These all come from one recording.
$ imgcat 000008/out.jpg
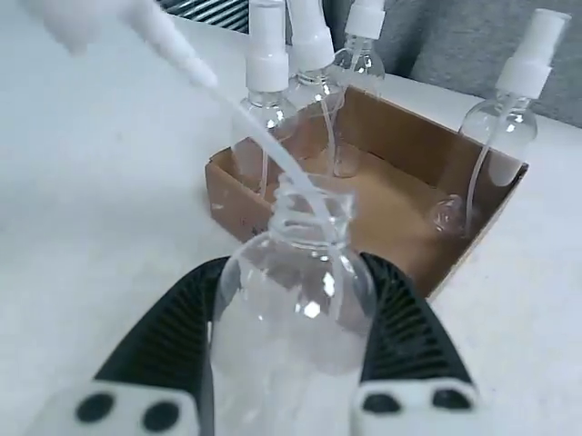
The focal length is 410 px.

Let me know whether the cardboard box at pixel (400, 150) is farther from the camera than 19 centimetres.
yes

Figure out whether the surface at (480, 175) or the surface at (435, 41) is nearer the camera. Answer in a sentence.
The surface at (480, 175) is nearer the lens.

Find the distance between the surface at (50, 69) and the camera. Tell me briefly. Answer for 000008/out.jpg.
About 46.4 centimetres.

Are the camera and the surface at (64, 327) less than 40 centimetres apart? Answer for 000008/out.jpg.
yes

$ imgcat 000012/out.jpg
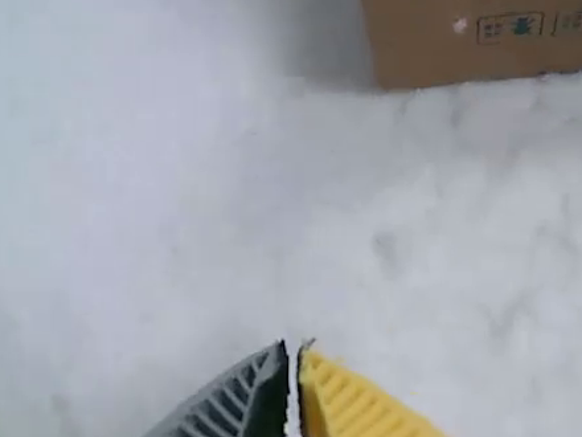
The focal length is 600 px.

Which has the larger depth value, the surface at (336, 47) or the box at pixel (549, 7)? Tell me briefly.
Probably the surface at (336, 47).

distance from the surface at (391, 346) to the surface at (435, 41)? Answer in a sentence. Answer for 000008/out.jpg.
I get 44.6 centimetres.

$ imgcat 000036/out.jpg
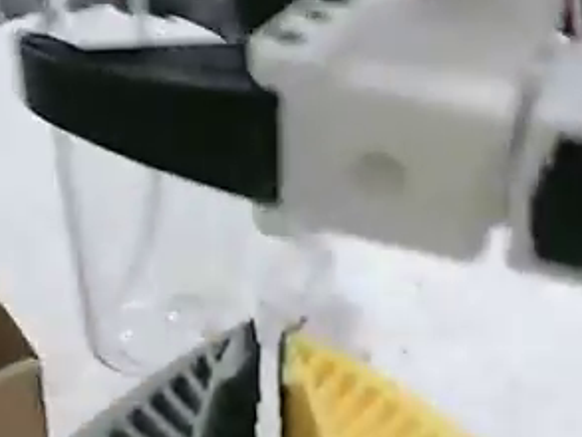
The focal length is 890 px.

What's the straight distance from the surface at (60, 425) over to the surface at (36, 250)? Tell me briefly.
Straight line: 12.2 centimetres.

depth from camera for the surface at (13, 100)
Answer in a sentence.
That's 64.6 centimetres.

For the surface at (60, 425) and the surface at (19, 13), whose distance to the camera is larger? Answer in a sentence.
The surface at (19, 13) lies farther out.

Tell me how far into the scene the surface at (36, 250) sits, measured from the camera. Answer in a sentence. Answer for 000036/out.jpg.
The surface at (36, 250) sits about 51.1 centimetres away.

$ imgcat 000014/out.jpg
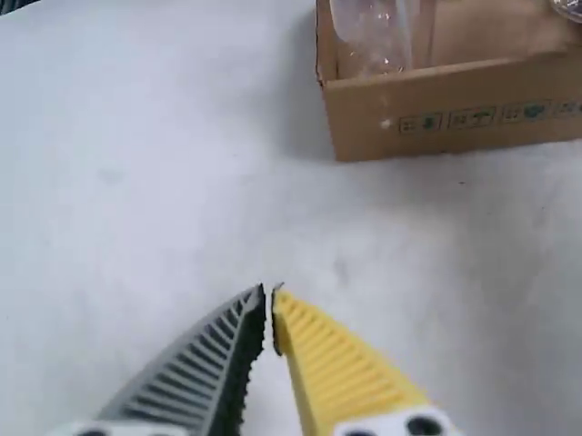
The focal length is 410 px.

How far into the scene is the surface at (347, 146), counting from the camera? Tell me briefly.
23.3 centimetres or so.

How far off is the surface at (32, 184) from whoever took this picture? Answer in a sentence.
It's roughly 29.7 centimetres from the lens.

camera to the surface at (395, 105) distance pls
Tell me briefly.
Depth: 20.3 centimetres.

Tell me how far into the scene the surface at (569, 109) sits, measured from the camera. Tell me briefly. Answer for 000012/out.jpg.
About 21.5 centimetres.

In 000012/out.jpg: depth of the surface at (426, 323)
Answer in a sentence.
I'd estimate 18.9 centimetres.

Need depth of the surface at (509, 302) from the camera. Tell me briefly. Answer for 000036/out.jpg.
Depth: 52.8 centimetres.

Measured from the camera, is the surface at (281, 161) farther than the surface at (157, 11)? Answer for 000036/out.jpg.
no

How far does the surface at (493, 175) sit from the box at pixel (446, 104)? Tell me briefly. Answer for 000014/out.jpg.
roughly 4.7 centimetres

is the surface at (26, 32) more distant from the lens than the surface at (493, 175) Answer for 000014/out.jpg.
yes

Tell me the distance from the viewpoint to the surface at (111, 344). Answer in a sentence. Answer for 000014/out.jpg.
That's 21.8 centimetres.

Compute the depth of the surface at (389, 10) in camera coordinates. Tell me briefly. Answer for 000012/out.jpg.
Maybe 19.9 centimetres.

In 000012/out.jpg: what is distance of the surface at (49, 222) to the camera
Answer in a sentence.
I'd estimate 25.4 centimetres.

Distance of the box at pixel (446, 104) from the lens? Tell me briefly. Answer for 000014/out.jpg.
Around 20.1 centimetres.

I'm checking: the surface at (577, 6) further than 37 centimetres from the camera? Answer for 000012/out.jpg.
no

